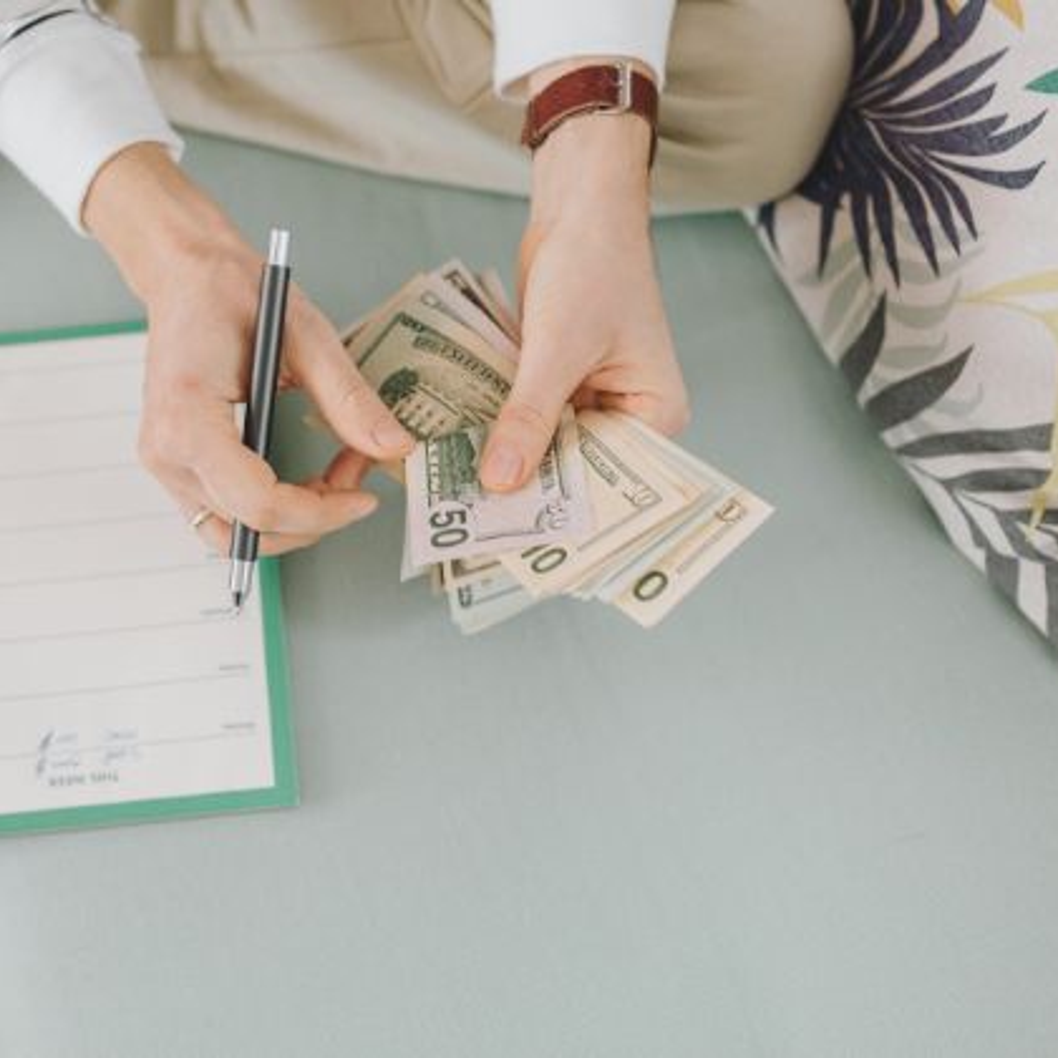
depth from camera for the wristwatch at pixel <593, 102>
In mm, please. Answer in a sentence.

The camera is separated from the wristwatch at pixel <593, 102> by 682 mm.

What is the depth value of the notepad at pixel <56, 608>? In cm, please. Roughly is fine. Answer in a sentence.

The z-distance from the camera to the notepad at pixel <56, 608> is 71 cm.

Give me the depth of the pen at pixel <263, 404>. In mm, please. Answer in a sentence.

From where the picture was taken, the pen at pixel <263, 404> is about 651 mm away.

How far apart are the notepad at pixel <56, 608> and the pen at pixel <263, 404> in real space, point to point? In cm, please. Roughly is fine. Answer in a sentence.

The direct distance between the notepad at pixel <56, 608> and the pen at pixel <263, 404> works out to 13 cm.

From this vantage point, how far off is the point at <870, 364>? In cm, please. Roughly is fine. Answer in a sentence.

The estimated depth of the point at <870, 364> from the camera is 75 cm.

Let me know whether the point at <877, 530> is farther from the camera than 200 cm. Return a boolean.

false

